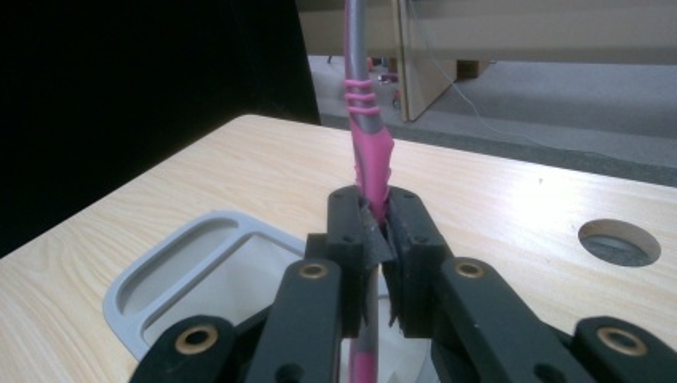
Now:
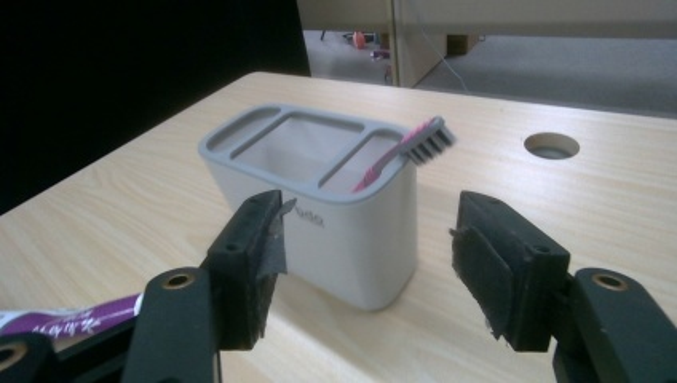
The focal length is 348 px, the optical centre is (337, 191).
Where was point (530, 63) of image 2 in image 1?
[546, 87]
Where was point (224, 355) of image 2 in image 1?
out of view
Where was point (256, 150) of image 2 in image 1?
[197, 295]
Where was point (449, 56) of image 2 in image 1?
[459, 80]
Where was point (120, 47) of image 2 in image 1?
[108, 81]
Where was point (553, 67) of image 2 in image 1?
[570, 92]
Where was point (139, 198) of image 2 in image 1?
[85, 290]
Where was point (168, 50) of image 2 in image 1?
[162, 82]
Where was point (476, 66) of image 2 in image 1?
[488, 90]
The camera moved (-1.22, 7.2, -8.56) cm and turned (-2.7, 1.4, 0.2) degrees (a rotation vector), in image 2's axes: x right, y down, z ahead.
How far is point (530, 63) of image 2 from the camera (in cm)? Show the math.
Match in image 1: (546, 87)
Lens distortion: small
Corrected for the turn = (546, 87) rotated by (2.7, -1.4, -0.2) degrees = (537, 70)
Shift in x = 537 - 530 = 7 px, too small to triangulate
Depth: about 189.0 cm
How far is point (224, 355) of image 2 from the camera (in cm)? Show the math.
Match in image 1: out of view, so can't triangulate
Depth: about 24.5 cm
